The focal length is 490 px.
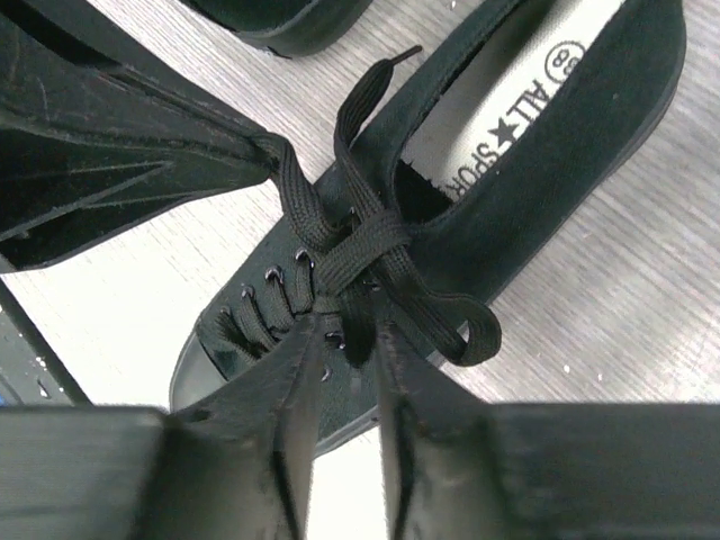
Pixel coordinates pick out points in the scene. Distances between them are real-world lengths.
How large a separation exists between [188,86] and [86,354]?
245 millimetres

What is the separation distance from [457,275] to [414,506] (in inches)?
3.76

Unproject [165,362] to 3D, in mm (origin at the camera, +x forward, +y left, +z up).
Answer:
(278, 112, -53)

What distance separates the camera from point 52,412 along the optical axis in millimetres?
34

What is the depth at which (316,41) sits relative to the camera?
20.2 cm

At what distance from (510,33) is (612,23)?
0.053 m

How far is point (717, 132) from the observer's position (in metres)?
0.158

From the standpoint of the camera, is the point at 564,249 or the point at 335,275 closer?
the point at 335,275

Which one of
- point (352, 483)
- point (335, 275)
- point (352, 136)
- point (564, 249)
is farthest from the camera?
point (352, 483)

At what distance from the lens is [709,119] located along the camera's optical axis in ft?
0.521

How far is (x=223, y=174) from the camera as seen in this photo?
14.9 cm

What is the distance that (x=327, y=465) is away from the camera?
0.777ft

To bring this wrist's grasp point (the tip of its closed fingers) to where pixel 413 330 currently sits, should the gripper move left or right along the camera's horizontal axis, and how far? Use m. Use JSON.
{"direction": "right", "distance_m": 0.020}

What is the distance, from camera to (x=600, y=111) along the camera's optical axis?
12.9 cm

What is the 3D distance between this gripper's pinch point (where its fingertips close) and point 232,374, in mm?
75

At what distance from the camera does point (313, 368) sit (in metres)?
0.112

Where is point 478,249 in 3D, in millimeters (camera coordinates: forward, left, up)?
(148, -36, 6)

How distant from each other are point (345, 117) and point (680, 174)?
0.114 meters

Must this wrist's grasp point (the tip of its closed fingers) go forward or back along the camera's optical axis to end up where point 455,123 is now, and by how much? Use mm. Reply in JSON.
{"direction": "forward", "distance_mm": 25}

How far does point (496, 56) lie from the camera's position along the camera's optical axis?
0.164m

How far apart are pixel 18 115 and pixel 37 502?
0.073m

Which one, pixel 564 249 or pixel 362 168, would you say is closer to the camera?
pixel 362 168

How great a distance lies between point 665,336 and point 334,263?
12.4cm

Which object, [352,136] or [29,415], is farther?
[352,136]

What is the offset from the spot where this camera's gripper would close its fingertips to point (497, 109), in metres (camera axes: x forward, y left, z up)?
(0.018, -0.052, 0.073)

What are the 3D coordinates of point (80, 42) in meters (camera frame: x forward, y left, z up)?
(0.100, 0.058, 0.047)

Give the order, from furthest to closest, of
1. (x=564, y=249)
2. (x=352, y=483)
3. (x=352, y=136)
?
(x=352, y=483)
(x=564, y=249)
(x=352, y=136)
